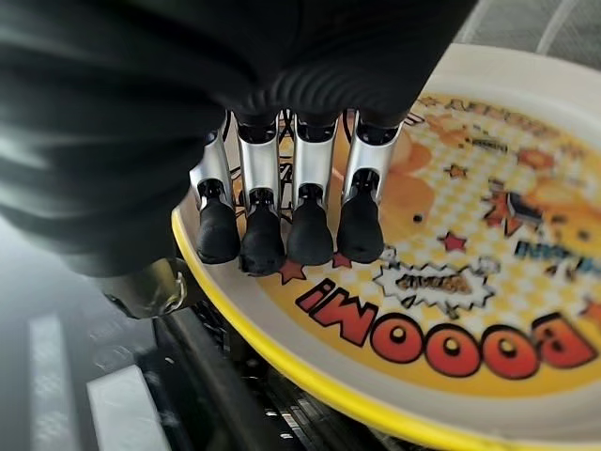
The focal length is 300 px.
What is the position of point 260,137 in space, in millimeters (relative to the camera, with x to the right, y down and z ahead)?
(-9, -36, 103)

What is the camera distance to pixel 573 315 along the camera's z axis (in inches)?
4.83

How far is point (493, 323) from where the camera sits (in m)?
0.121

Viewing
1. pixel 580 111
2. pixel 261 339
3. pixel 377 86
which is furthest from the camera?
pixel 580 111

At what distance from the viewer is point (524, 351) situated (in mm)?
113

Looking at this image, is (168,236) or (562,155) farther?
(562,155)

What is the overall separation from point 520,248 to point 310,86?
14.1 cm

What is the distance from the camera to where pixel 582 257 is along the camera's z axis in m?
0.141

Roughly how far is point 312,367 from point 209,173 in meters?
0.077

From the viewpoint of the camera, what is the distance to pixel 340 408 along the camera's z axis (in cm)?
8.5

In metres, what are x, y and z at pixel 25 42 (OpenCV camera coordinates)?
(-0.037, -0.028, 0.041)

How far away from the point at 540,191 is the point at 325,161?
13.1cm

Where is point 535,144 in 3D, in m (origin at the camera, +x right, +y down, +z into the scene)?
(0.154, -0.060, 0.183)

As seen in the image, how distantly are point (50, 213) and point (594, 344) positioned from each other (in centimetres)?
18.2

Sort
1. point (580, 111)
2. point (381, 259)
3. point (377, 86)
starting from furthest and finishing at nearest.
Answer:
1. point (580, 111)
2. point (381, 259)
3. point (377, 86)

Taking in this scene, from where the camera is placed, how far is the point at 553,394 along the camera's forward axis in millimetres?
101

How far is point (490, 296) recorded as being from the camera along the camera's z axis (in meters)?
0.130

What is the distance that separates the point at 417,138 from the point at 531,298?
0.369ft

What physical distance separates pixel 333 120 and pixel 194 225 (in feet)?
0.239

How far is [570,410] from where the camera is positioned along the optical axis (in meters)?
0.095

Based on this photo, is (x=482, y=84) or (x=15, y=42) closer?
(x=15, y=42)

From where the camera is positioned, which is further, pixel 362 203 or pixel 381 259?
pixel 381 259

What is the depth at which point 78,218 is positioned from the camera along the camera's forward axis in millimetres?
63
